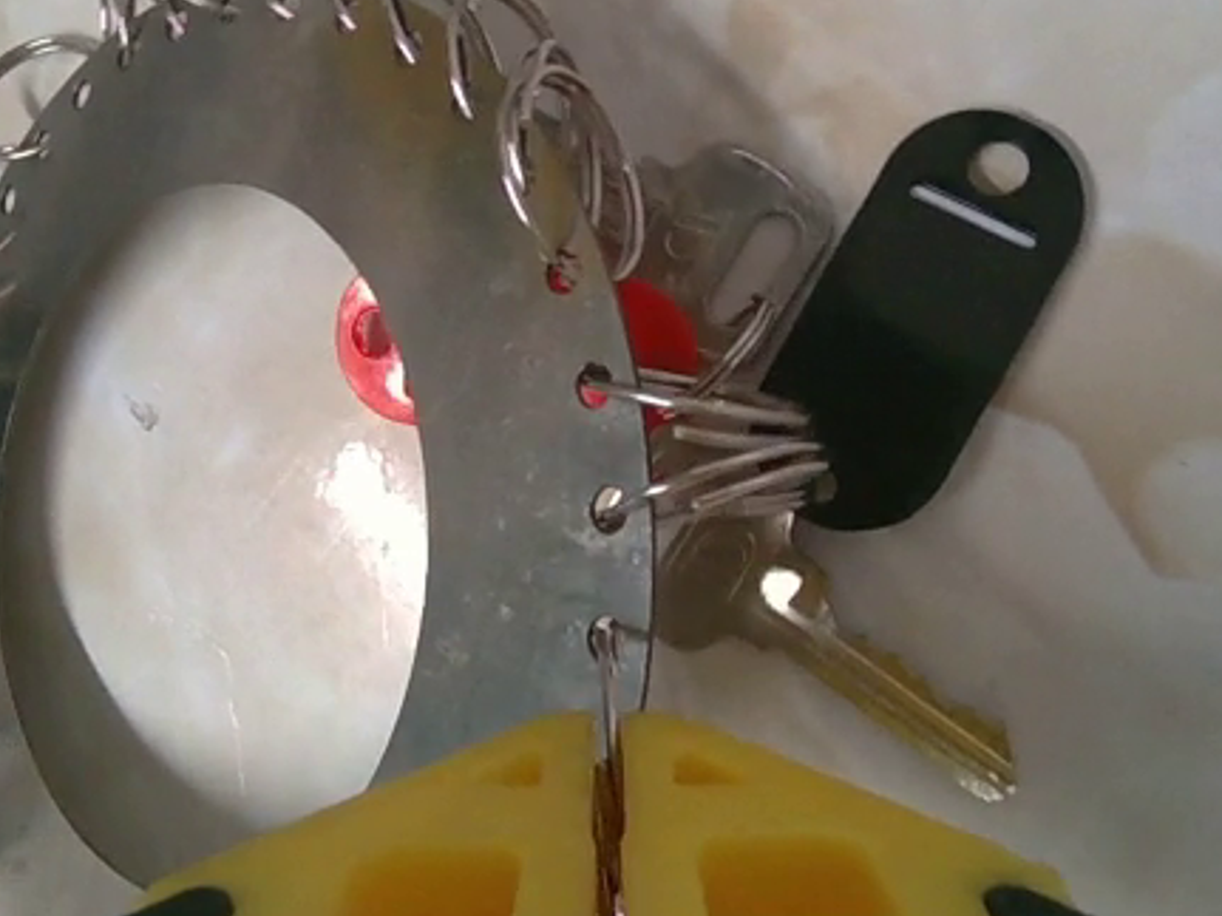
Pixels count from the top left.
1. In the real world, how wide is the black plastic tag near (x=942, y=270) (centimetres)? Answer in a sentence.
Side to side, the width of the black plastic tag near (x=942, y=270) is about 2.2 cm.
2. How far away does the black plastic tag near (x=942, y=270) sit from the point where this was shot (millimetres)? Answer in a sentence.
The camera is separated from the black plastic tag near (x=942, y=270) by 121 mm.
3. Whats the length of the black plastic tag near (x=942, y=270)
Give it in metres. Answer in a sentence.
In real life, the black plastic tag near (x=942, y=270) is about 0.050 m long.
